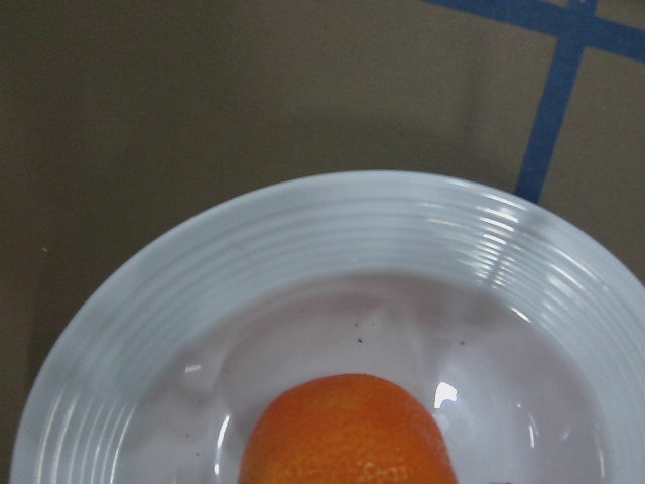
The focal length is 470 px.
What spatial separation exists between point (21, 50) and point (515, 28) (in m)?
0.165

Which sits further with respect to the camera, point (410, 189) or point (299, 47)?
point (299, 47)

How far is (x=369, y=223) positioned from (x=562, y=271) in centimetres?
5.8

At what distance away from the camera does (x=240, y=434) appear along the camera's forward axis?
16.4cm

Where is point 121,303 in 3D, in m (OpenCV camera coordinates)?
(-0.056, 0.016, 0.131)

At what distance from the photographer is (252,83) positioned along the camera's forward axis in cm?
15.8

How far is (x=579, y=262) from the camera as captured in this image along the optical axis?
13.5 cm

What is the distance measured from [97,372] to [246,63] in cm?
10.8

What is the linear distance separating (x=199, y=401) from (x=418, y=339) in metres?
0.077

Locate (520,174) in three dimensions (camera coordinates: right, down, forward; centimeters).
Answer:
(7.0, -2.5, 16.7)

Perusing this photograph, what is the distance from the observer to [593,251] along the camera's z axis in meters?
0.134

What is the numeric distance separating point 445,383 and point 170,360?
94 mm

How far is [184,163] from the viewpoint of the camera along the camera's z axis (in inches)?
6.33

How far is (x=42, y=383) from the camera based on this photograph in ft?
0.433

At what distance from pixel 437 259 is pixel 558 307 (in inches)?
1.55

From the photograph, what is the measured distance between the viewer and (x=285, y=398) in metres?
0.154

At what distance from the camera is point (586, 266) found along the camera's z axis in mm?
135

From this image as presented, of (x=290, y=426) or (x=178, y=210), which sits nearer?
(x=290, y=426)

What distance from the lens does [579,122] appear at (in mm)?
166

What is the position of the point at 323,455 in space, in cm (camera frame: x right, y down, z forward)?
(0.0, 5.7, 12.8)

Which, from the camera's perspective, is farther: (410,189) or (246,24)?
(246,24)
